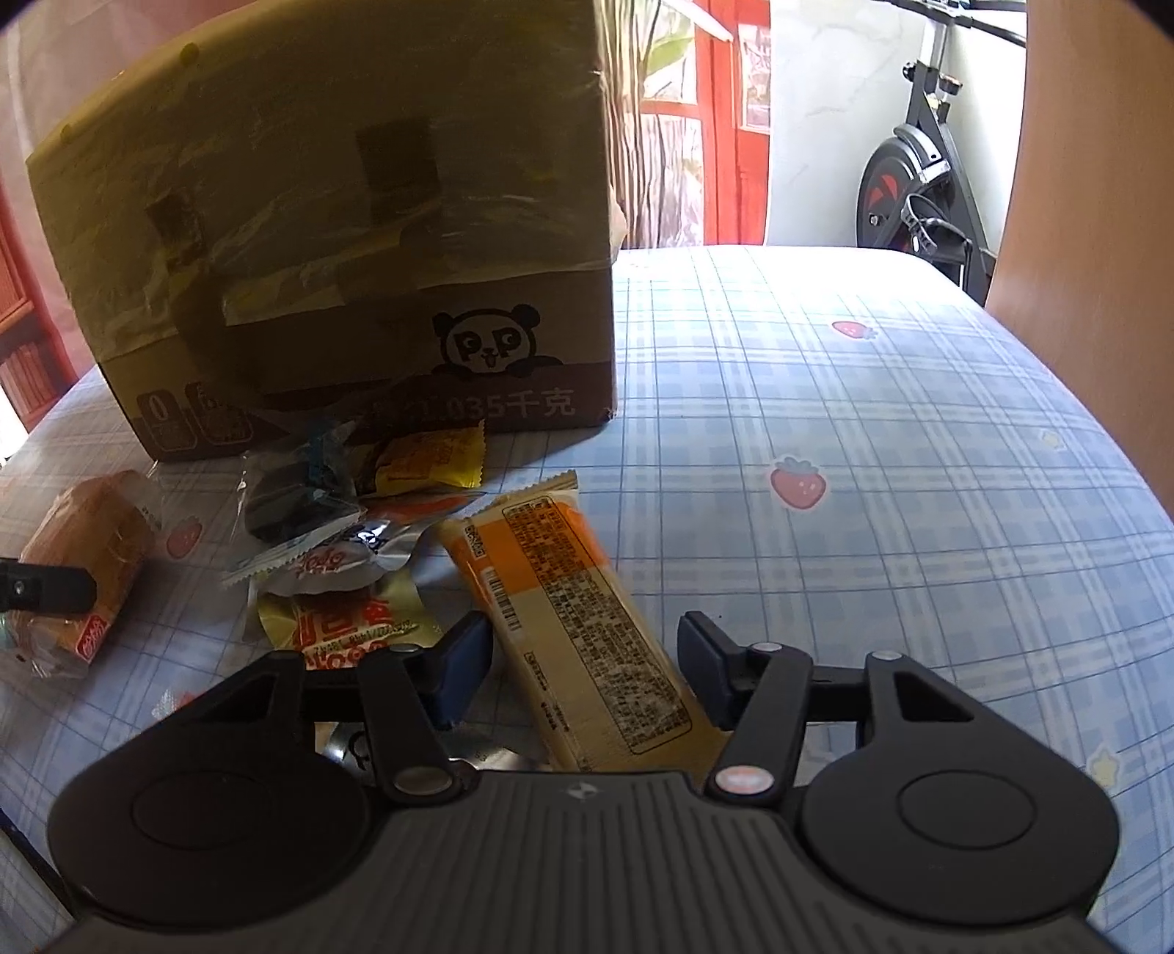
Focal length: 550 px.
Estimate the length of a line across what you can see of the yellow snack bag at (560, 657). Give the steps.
True size ≈ 3.4 cm
Endpoints: (518, 682), (638, 613)
Apparent size = √((638 − 518)² + (682 − 613)²) = 138 px
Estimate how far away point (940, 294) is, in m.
0.350
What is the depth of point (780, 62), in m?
1.087
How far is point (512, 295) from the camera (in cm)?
20.4
